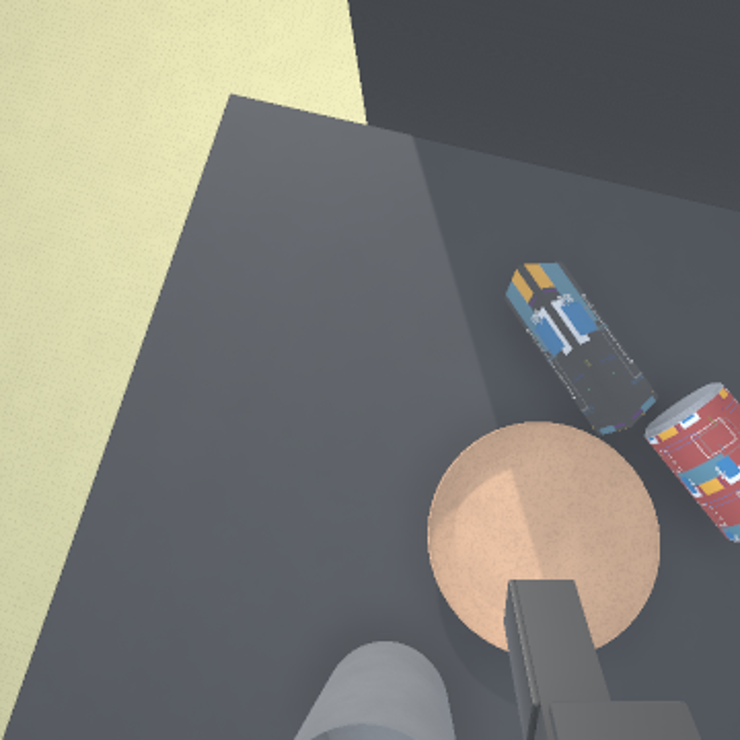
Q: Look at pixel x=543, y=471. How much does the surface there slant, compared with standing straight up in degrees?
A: ~90 degrees.
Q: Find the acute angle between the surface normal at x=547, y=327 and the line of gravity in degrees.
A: ~89 degrees.
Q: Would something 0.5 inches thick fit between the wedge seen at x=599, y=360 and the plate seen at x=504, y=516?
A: No.
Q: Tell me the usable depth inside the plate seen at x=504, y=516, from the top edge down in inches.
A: ~0.7 inches.
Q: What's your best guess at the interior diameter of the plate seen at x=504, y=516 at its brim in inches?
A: ~7.4 inches.
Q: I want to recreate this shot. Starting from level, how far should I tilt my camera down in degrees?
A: ~79 degrees.
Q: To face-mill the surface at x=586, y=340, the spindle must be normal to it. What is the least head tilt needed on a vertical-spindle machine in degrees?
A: ~54 degrees.
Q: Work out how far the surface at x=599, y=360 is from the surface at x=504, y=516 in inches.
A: ~6.2 inches.
